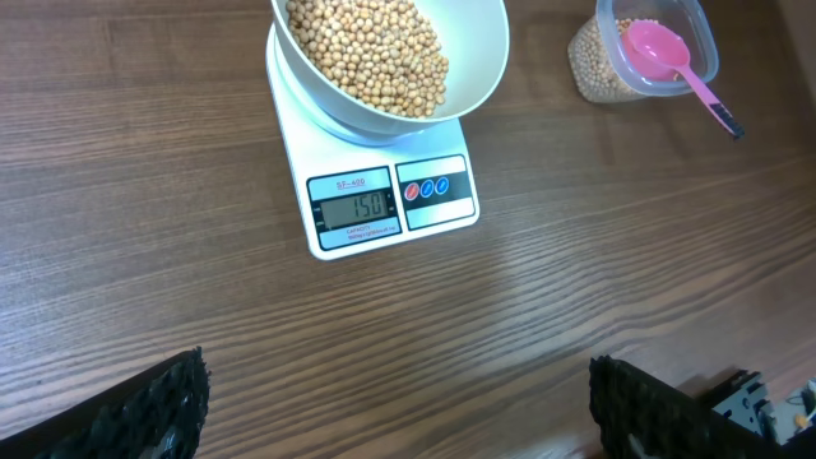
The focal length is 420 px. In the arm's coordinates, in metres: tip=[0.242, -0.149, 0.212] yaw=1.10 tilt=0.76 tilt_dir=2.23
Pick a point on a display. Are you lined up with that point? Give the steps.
Display: at (355, 209)
Going straight down, the gripper lands at: (293, 337)
Gap right in the picture ≈ 0.038 m
Gap up in the picture ≈ 0.096 m
Picture right, in the arm's axes = (cos(yaw), sin(yaw)) = (cos(1.10), sin(1.10)) = (0.454, 0.891)
Picture up, in the arm's axes = (-sin(yaw), cos(yaw)) = (-0.891, 0.454)
Move = gap right × picture right + gap up × picture up = 0.038 × (0.454, 0.891) + 0.096 × (-0.891, 0.454) = (-0.068, 0.077) m
Goal = tip + move = (0.242, -0.149) + (-0.068, 0.077) = (0.174, -0.072) m
Length of the move = √((-0.068)² + 0.077²) = 0.103 m
Lined up (within 0.02 m)? 0.103 ≥ 0.02, so no
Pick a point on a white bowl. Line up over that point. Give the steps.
White bowl: at (468, 21)
Going straight down, the gripper lands at: (293, 337)
Gap right in the picture ≈ 0.108 m
Gap up in the picture ≈ 0.240 m
Picture right, in the arm's axes = (cos(yaw), sin(yaw)) = (cos(1.10), sin(1.10)) = (0.454, 0.891)
Picture up, in the arm's axes = (-sin(yaw), cos(yaw)) = (-0.891, 0.454)
Move = gap right × picture right + gap up × picture up = 0.108 × (0.454, 0.891) + 0.240 × (-0.891, 0.454) = (-0.165, 0.205) m
Goal = tip + move = (0.242, -0.149) + (-0.165, 0.205) = (0.077, 0.056) m
Length of the move = √((-0.165)² + 0.205²) = 0.263 m
Already lined up (within 0.02 m)? 0.263 ≥ 0.02, so no
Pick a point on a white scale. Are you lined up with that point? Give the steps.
White scale: at (384, 189)
Going straight down, the gripper lands at: (293, 337)
Gap right in the picture ≈ 0.061 m
Gap up in the picture ≈ 0.114 m
Picture right, in the arm's axes = (cos(yaw), sin(yaw)) = (cos(1.10), sin(1.10)) = (0.454, 0.891)
Picture up, in the arm's axes = (-sin(yaw), cos(yaw)) = (-0.891, 0.454)
Move = gap right × picture right + gap up × picture up = 0.061 × (0.454, 0.891) + 0.114 × (-0.891, 0.454) = (-0.074, 0.106) m
Goal = tip + move = (0.242, -0.149) + (-0.074, 0.106) = (0.168, -0.043) m
Length of the move = √((-0.074)² + 0.106²) = 0.129 m
Lined up (within 0.02 m)? 0.129 ≥ 0.02, so no
